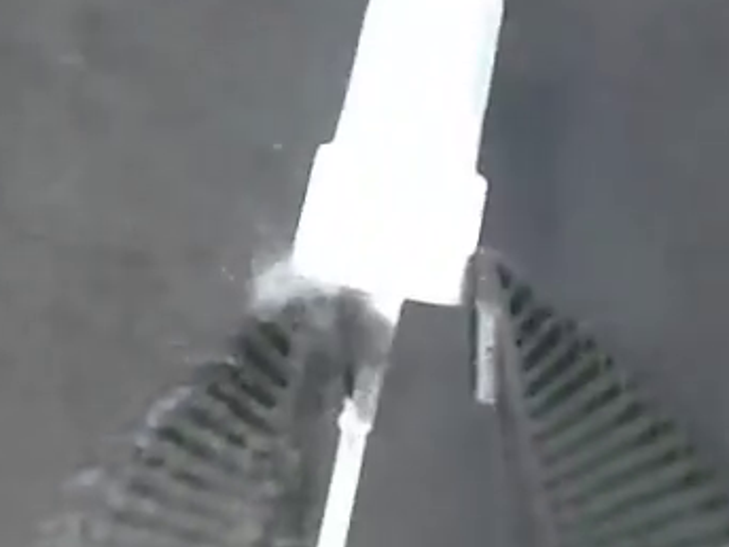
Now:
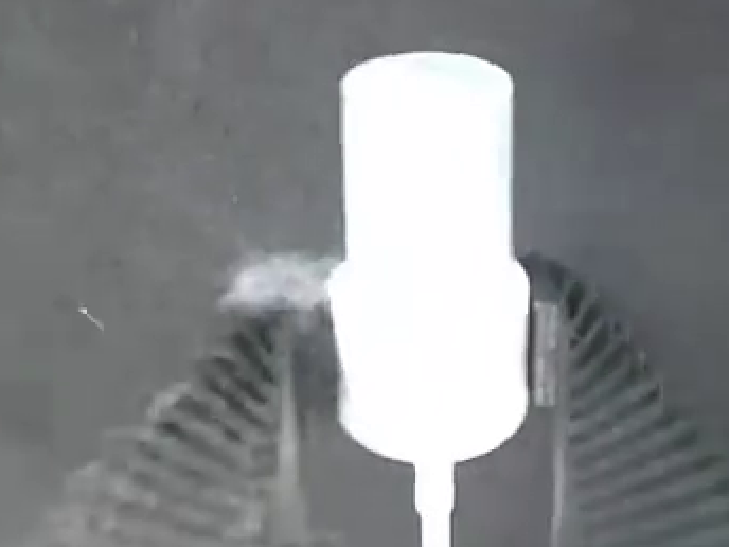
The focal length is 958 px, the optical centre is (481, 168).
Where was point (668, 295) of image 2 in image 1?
[617, 252]
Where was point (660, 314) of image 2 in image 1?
[610, 275]
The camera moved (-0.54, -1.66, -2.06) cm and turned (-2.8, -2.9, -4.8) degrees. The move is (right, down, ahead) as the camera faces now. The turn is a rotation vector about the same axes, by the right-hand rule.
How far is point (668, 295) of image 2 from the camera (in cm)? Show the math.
Match in image 1: (617, 252)
Lens distortion: small
Corrected for the turn = (617, 252) rotated by (2.8, 2.9, 4.8) degrees = (661, 219)
Shift in y = 219 − 295 = -76 px
Pixels from centre = 219 − 168 = 51 px
Depth = (focal length × move down − pixels from centre × move ahead) ÷ shift = (958 × (-1.66) − 51 × (-2.06)) ÷ (-76) = (-1590.28 − (-105.06)) ÷ (-76) = -1485.22 ÷ (-76) = 19.5 cm
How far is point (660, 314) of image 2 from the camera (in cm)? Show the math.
Match in image 1: (610, 275)
Lens distortion: small
Corrected for the turn = (610, 275) rotated by (2.8, 2.9, 4.8) degrees = (651, 241)
Shift in y = 241 − 314 = -73 px
Pixels from centre = 241 − 168 = 73 px
Depth = (focal length × move down − pixels from centre × move ahead) ÷ shift = (958 × (-1.66) − 73 × (-2.06)) ÷ (-73) = (-1590.28 − (-150.38)) ÷ (-73) = -1439.9 ÷ (-73) = 19.7 cm
